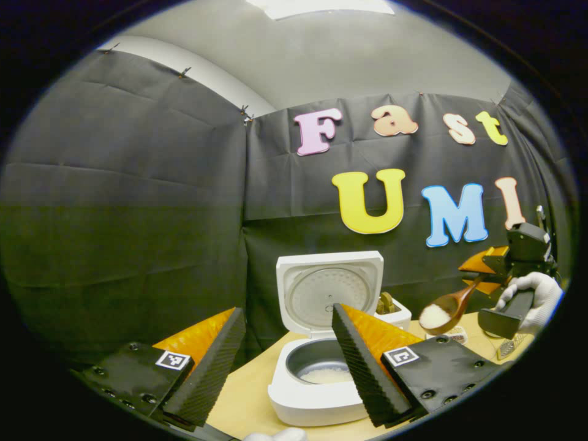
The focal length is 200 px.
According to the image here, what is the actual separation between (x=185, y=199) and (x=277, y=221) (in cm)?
49.3

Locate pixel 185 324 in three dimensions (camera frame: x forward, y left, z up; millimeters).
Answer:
(651, 470, -521)

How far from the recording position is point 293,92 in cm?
218.0

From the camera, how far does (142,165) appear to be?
0.574 m

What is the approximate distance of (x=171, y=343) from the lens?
0.250ft

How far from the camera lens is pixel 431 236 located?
765mm

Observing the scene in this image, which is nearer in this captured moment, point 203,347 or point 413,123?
point 203,347

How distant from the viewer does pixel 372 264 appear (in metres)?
0.424

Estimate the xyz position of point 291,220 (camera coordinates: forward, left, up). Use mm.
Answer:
(1028, 11, -2)

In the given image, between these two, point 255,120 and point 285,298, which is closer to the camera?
point 285,298

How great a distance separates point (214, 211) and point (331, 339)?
31.97 inches

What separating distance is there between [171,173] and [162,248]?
0.368 m

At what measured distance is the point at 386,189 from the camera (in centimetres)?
87.3

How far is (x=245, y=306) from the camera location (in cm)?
101.4

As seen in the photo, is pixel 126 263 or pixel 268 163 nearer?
pixel 126 263

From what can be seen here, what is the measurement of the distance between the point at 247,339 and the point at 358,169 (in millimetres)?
1283

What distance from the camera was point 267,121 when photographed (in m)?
1.184

